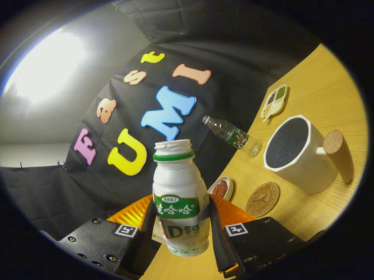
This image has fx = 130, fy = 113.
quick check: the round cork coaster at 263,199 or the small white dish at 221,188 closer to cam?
round cork coaster
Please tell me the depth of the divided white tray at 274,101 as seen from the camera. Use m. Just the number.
0.419
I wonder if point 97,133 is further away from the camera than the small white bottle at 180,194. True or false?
true
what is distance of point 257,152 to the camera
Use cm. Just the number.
34.3
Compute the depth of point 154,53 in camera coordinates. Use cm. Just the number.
84.9
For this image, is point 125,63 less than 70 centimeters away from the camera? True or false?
false
